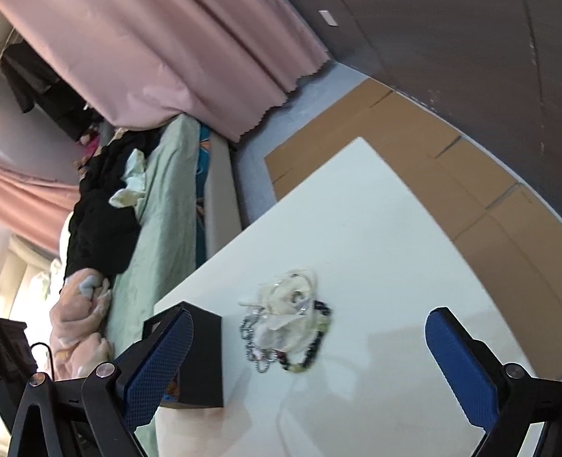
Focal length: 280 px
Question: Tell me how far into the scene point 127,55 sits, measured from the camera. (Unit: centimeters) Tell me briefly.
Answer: The depth of point 127,55 is 103.8 cm.

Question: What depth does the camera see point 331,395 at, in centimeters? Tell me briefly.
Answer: Seen from the camera, point 331,395 lies at a depth of 19.2 cm.

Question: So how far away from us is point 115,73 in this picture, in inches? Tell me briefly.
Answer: Point 115,73 lies at roughly 42.6 in from the camera.

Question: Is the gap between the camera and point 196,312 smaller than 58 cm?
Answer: yes

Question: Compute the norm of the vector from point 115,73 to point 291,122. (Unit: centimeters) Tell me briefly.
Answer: Between point 115,73 and point 291,122, the distance is 97.9 cm.

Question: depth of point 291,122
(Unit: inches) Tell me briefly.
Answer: Along the camera's viewing axis, point 291,122 is 55.0 in out.

